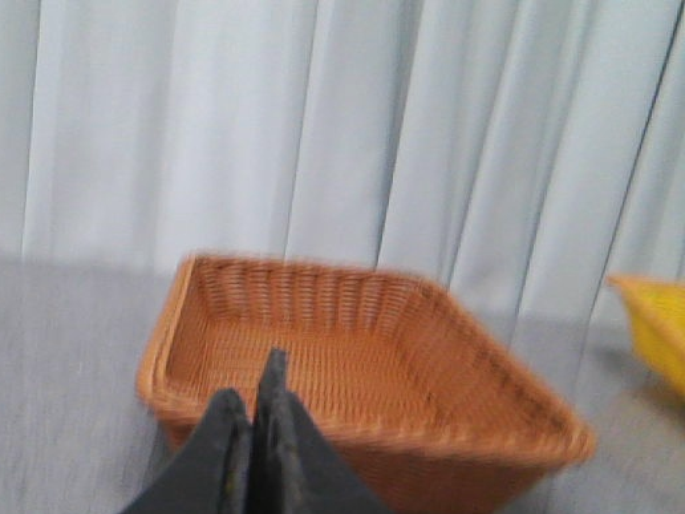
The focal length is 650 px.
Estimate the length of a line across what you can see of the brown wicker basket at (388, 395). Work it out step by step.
Physical size ≈ 25.7 cm
Edges: (160, 321), (593, 449)
Size in the image = √((593 - 160)² + (449 - 321)²) = 452 px
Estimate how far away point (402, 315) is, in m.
0.616
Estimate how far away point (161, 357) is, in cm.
36.6
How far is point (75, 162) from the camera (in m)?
0.763
